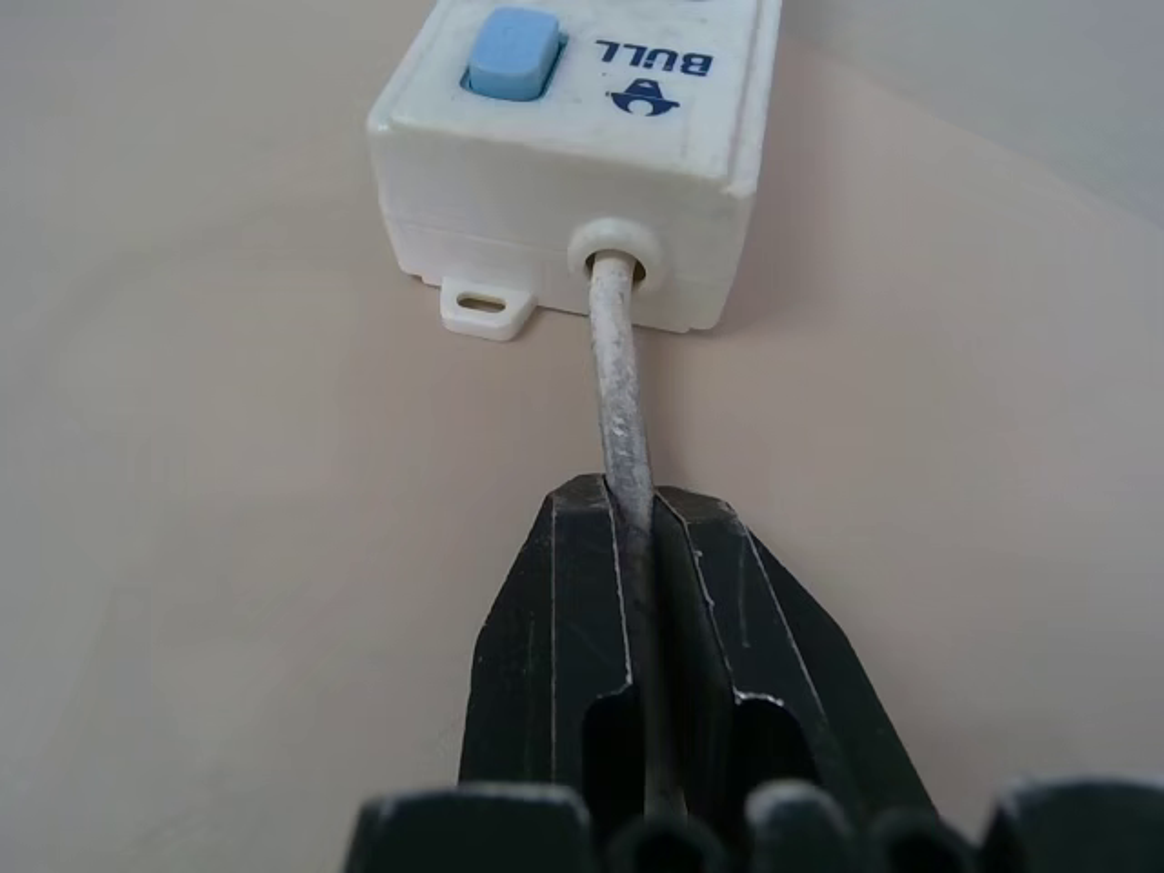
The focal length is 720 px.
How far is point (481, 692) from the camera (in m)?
0.06
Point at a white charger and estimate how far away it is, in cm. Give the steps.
Pixel: (548, 135)
Endpoints: (375, 170), (759, 170)
Span in pixels = 759 − 375 = 384 px
True span ≈ 6.1 cm
Distance = focal length × true span / span in pixels = 720 × 6.1 / 384 = 11.4 cm
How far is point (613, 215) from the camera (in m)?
0.11
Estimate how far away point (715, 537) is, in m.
0.07
